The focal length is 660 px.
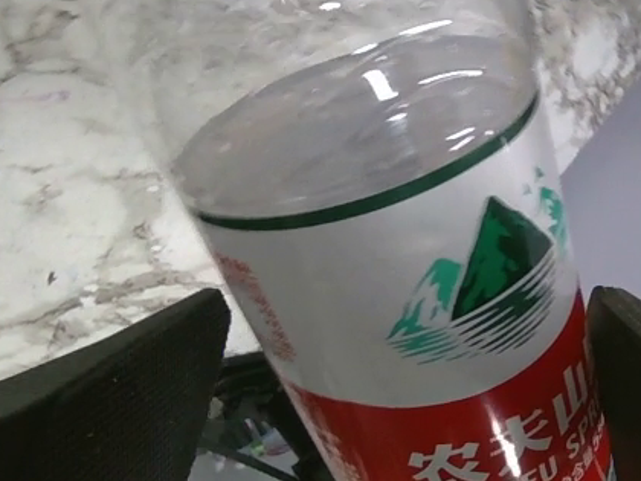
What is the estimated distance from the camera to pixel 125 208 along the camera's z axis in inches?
13.74

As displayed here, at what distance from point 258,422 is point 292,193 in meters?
0.500

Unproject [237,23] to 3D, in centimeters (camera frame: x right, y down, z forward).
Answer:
(-3.7, -9.8, 30.6)

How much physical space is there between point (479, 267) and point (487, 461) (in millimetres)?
38

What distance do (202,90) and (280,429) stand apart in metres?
0.342

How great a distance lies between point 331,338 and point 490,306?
2.6cm

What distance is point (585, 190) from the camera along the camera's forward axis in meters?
0.720

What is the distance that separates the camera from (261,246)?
0.345 feet

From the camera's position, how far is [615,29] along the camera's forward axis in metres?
0.534

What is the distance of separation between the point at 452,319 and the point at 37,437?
56mm

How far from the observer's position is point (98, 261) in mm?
364

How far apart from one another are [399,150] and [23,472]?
0.061 m

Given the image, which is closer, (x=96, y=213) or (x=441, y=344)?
(x=441, y=344)

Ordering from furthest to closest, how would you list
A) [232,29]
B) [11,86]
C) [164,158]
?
[164,158] → [232,29] → [11,86]

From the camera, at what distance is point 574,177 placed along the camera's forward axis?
2.388ft

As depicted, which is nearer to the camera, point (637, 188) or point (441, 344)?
point (441, 344)

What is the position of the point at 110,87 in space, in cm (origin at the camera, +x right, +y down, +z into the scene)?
(-8.6, -6.4, 29.3)

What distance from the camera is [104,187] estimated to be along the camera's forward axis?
1.084 feet

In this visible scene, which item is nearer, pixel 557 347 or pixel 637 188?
pixel 557 347

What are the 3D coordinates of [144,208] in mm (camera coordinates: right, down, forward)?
(-88, -17, 357)

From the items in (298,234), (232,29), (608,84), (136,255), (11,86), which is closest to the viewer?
(298,234)

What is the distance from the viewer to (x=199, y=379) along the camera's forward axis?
0.456ft

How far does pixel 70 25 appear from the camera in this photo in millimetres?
264
